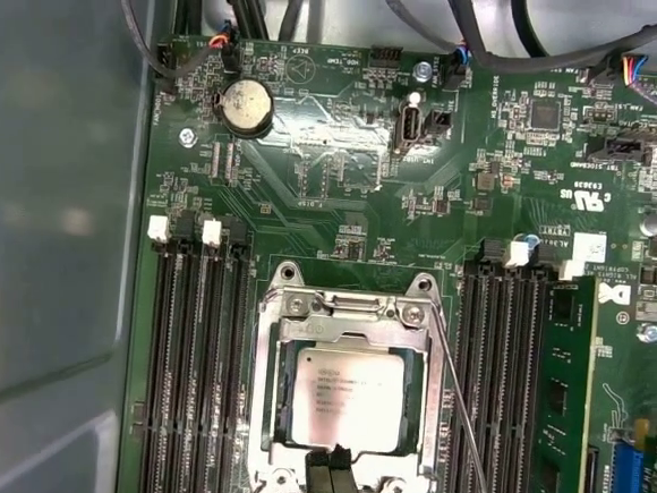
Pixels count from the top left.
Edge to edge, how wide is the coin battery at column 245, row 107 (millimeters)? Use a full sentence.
A grasp on the coin battery at column 245, row 107 requires a jaw opening of about 24 mm.
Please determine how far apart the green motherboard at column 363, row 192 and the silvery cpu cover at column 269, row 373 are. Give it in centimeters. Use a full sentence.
From the green motherboard at column 363, row 192 to the silvery cpu cover at column 269, row 373 it is 8.3 cm.
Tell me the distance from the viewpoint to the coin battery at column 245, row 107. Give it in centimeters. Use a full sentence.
The coin battery at column 245, row 107 is at a depth of 18.0 cm.
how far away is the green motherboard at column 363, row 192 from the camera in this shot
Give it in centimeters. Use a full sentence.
From the viewpoint of this photo, the green motherboard at column 363, row 192 is 18.5 cm away.
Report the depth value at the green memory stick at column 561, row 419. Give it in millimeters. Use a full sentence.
The range from the camera to the green memory stick at column 561, row 419 is 162 mm.
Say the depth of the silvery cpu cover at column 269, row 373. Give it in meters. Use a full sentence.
The distance from the camera to the silvery cpu cover at column 269, row 373 is 0.182 m.
